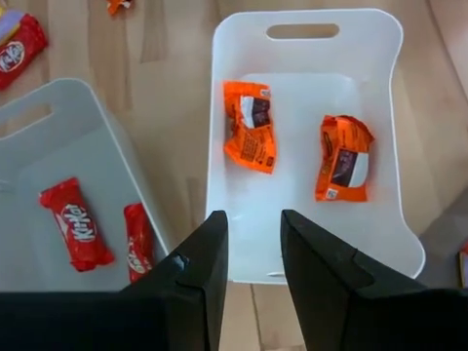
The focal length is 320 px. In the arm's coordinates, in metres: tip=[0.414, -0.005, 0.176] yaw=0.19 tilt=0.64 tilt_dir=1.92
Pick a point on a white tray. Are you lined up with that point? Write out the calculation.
White tray: at (379, 224)
Going straight down, the gripper lands at: (268, 248)
Offset right in the image ≈ 0.088 m
Offset up in the image ≈ 0.017 m
Image right, in the arm's axes = (cos(yaw), sin(yaw)) = (cos(0.19), sin(0.19)) = (0.982, 0.189)
Image up, in the arm's axes = (-sin(yaw), cos(yaw)) = (-0.189, 0.982)
Move = offset right · image right + offset up · image up = 0.088 · (0.982, 0.189) + 0.017 · (-0.189, 0.982) = (0.083, 0.033) m
New position = tip + move = (0.414, -0.005) + (0.083, 0.033) = (0.497, 0.028) m
Length of the move = √(0.083² + 0.033²) = 0.089 m
Lined up (within 0.02 m)? 0.089 ≥ 0.02, so no
